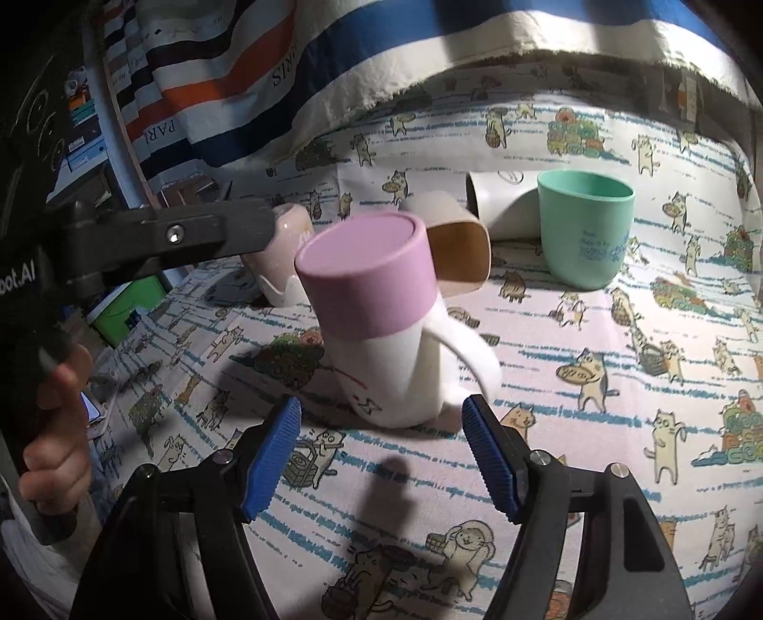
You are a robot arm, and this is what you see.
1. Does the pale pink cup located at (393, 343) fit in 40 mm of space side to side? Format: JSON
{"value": false}
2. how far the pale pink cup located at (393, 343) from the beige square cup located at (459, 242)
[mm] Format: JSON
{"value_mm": 174}
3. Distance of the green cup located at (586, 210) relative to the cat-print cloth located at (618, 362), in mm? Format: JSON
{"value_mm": 110}
